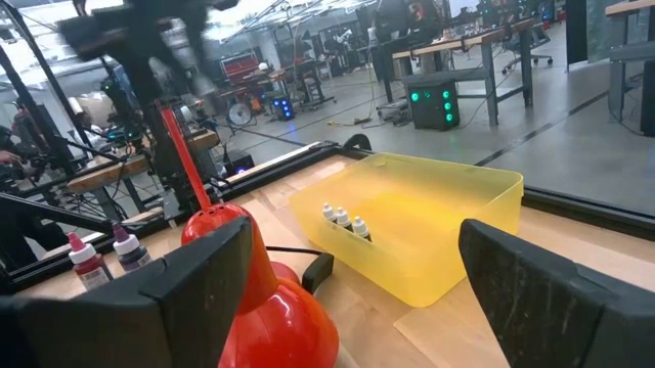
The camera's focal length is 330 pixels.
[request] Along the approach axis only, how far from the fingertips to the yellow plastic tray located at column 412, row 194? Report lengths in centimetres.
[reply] 38.0 centimetres.
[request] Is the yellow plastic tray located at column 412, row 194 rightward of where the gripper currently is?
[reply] Yes.
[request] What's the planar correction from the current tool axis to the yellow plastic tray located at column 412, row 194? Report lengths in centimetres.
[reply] Right: 12.1 centimetres, down: 13.8 centimetres.
